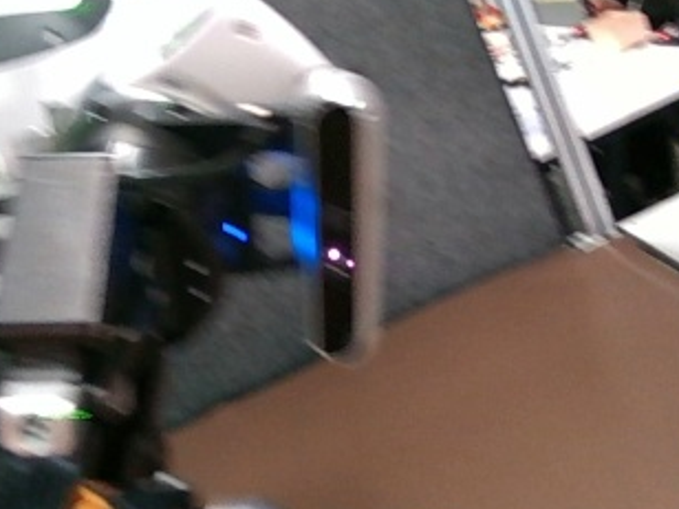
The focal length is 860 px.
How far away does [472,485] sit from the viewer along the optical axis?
93.1cm

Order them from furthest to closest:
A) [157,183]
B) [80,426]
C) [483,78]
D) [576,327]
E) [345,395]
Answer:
1. [483,78]
2. [345,395]
3. [576,327]
4. [157,183]
5. [80,426]

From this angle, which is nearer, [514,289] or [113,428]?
[113,428]

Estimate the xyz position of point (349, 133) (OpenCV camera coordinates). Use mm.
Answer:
(4, -48, 336)

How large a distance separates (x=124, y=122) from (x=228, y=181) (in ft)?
0.15

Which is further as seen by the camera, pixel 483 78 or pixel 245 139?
pixel 483 78

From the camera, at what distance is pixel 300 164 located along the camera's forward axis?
1.123 ft

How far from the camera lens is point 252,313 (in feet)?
4.67

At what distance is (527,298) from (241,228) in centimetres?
100.1

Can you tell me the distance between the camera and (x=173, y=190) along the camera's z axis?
12.71 inches

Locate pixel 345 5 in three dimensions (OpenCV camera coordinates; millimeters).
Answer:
(9, -389, 1331)

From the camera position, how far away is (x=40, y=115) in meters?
0.38

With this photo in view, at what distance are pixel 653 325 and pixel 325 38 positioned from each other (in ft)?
2.16

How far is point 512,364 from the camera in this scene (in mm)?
1135

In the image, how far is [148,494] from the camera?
1.039 ft

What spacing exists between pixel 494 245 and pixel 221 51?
3.695ft

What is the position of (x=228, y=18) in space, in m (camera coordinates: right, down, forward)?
(-0.046, -0.097, 0.353)

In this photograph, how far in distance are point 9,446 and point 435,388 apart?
910mm

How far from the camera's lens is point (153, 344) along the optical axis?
12.72 inches

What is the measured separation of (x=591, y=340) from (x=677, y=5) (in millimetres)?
1924

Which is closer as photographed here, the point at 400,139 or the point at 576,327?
the point at 576,327

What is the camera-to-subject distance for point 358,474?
3.471ft

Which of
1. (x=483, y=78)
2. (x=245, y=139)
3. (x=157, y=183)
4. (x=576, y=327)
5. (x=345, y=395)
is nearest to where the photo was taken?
(x=157, y=183)
